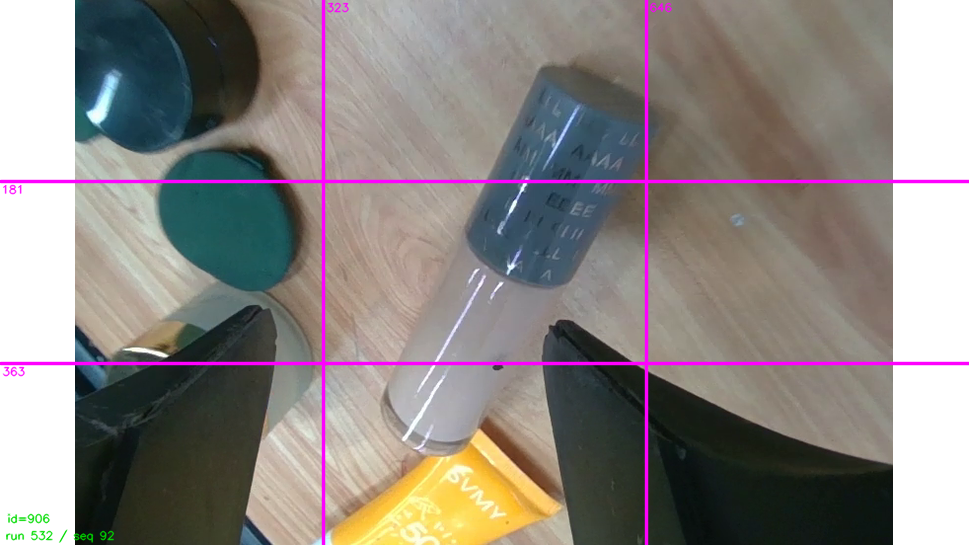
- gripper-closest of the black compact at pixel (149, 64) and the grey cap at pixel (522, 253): grey cap
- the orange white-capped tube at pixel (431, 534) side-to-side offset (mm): right: 9
